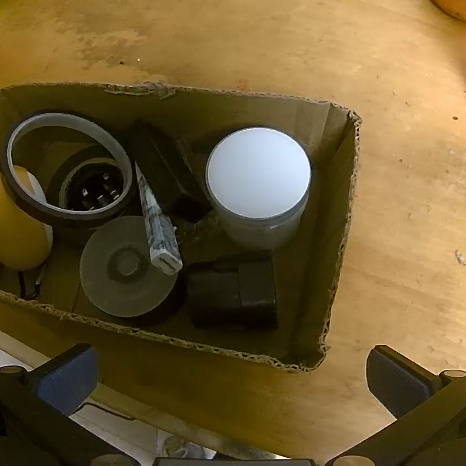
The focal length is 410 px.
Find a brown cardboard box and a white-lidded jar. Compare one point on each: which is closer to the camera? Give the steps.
Brown cardboard box: pixel (198, 118), depth ≈ 24.0 cm
White-lidded jar: pixel (259, 170), depth ≈ 20.5 cm
Compare the depths: 20.5 < 24.0
Answer: white-lidded jar
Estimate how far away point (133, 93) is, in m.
0.224
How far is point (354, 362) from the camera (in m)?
0.238
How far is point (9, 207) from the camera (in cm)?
20.8
